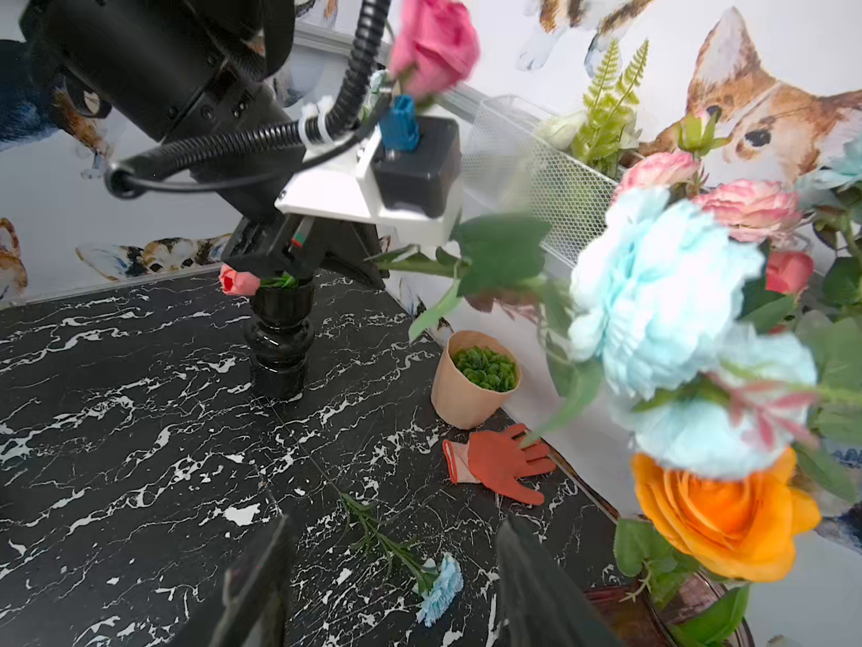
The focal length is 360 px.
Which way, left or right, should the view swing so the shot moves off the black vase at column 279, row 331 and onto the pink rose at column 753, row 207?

Right.

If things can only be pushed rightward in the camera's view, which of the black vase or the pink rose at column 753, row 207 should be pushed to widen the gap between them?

The pink rose.

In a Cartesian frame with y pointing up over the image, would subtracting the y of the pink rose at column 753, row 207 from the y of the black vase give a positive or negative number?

Negative.

